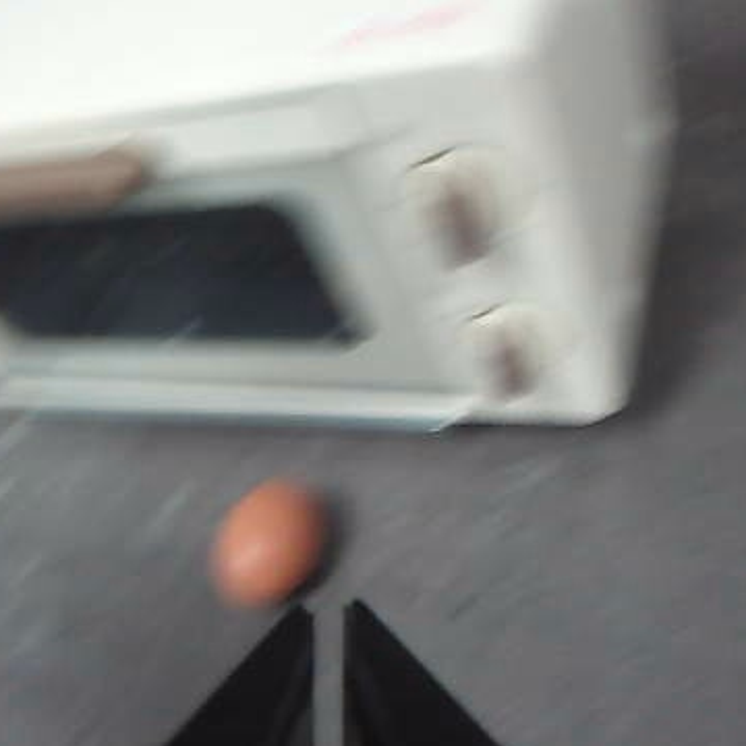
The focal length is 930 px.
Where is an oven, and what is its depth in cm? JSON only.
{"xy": [264, 222], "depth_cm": 37.3}
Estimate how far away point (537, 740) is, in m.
0.34
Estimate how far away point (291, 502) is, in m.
0.41
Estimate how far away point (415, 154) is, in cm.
31.5
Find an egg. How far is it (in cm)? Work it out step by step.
Location: (268, 543)
Opposite edges: (231, 508), (304, 581)
Size in pixels = sqrt((304 - 231)^2 + (581 - 508)^2) = 103 px
Real size: about 4.6 cm
Distance from the camera = focal length * real size / size in pixels = 930 * 4.6 / 103 = 41.5 cm
